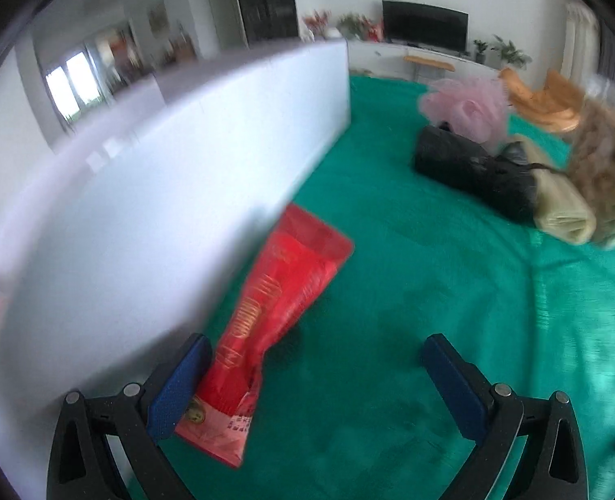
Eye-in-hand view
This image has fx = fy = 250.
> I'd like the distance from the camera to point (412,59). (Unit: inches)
63.6
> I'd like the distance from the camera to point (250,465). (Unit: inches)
2.8
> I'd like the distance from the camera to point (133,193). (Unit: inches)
2.6
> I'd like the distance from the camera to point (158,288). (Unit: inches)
3.4
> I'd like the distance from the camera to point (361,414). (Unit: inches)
3.2
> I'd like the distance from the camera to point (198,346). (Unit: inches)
3.6
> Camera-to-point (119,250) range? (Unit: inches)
2.6
